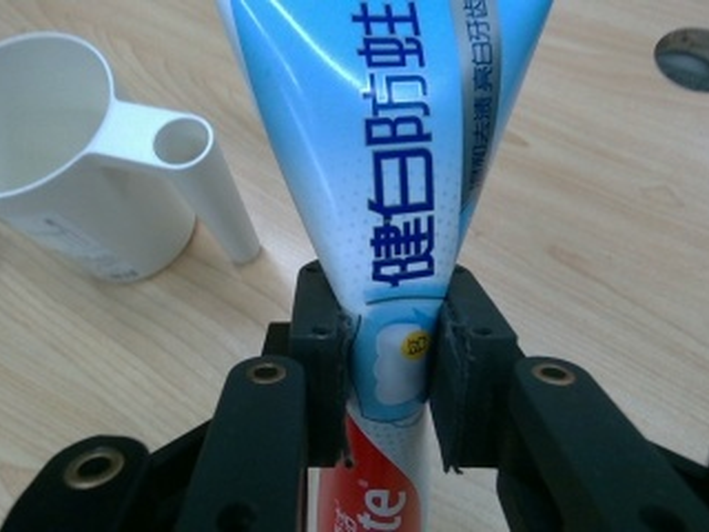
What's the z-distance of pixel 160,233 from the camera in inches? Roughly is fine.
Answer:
9 in
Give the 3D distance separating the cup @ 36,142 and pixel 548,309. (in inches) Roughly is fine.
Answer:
10 in
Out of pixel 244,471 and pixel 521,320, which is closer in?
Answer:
Pixel 244,471
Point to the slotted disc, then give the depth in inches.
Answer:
Not in this picture
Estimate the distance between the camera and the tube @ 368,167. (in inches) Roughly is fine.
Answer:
3 in
